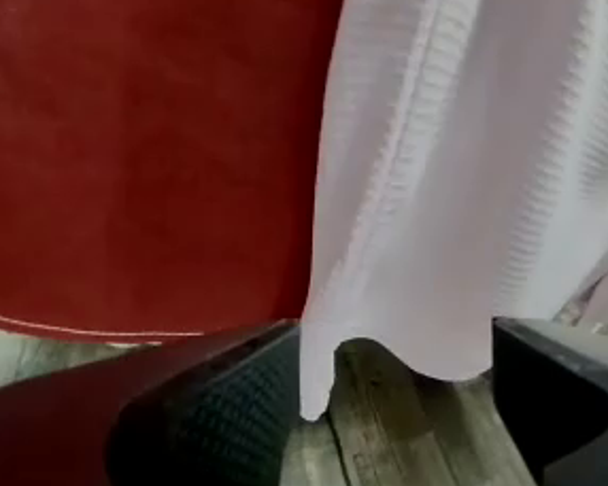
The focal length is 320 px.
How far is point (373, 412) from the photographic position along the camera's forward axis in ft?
2.165

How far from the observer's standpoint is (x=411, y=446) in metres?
0.618

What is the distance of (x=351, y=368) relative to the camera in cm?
72.3

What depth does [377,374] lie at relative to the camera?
28.46 inches

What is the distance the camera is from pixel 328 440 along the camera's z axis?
24.06 inches

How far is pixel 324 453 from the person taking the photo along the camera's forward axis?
0.595 m

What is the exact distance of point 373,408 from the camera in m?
0.666
